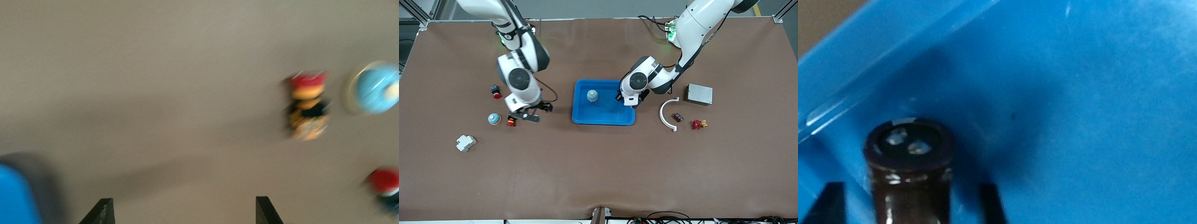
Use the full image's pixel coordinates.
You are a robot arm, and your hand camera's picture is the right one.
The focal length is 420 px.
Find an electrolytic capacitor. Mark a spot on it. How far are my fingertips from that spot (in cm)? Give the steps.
Where the fingertips would meet: pixel (910, 219), depth ~ 16.4 cm
Electrolytic capacitor: pixel (909, 219), depth ~ 12.3 cm
Forward = object depth - fingertip depth = 12.3 - 16.4 = -4.1 cm
Right of the fingertips ~ 0.2 cm
Down from the fingertips ~ -1.6 cm
Total distance = sqrt(forward**2 + right**2 + down**2) = sqrt((-4.1)**2 + 0.2**2 + (-1.6)**2) = 4.4 cm
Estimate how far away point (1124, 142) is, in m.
0.135
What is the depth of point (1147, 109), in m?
0.129
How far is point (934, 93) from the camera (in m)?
0.139
